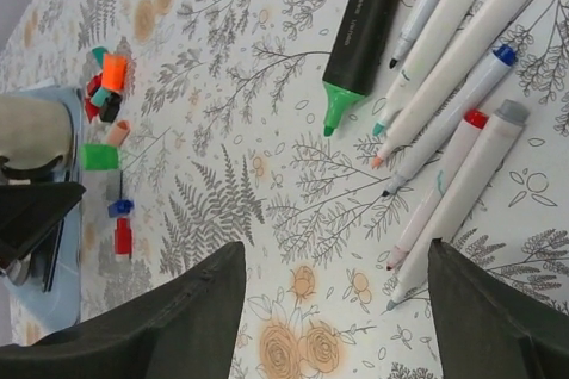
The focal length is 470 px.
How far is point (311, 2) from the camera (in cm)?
26.7
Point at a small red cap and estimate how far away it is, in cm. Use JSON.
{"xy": [122, 237], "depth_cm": 43.6}
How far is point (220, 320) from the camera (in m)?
0.118
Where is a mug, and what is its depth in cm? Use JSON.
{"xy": [19, 134], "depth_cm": 49.8}
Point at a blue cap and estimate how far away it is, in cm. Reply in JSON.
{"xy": [503, 53], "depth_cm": 18.3}
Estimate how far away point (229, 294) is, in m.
0.128
